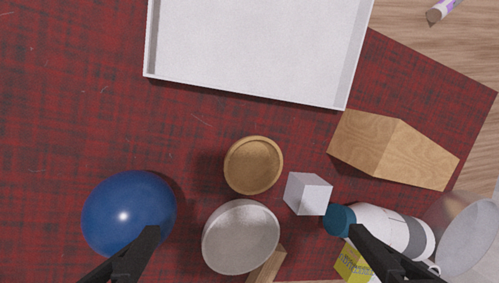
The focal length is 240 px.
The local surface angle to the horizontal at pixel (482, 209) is 84 degrees.
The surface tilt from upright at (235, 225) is 90 degrees.
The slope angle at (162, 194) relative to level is 65 degrees.
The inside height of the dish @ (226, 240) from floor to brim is 1.7 cm.
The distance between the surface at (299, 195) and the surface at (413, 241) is 13.6 cm.
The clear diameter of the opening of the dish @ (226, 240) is 6.4 cm.
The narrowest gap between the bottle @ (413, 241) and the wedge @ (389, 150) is 3.3 cm.
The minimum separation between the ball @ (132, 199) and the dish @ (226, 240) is 2.8 cm.
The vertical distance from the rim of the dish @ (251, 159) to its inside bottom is 1.1 cm.
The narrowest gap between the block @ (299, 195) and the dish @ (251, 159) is 1.8 cm.
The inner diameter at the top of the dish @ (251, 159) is 4.5 cm.
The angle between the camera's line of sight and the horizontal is 66 degrees.
